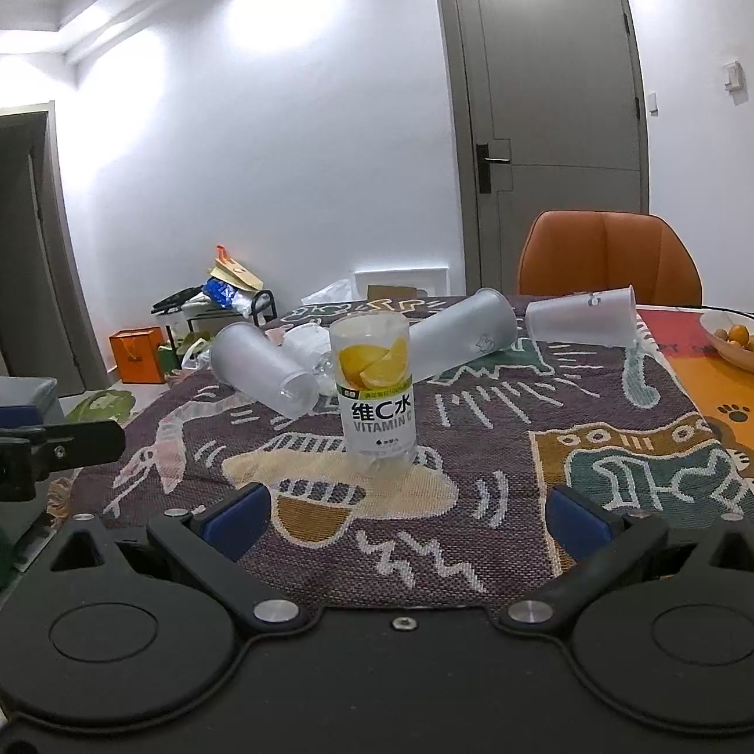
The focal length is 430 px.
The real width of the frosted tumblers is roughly seven centimetres.
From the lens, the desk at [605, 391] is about forty-four centimetres away.
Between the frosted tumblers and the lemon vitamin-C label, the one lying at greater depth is the frosted tumblers.
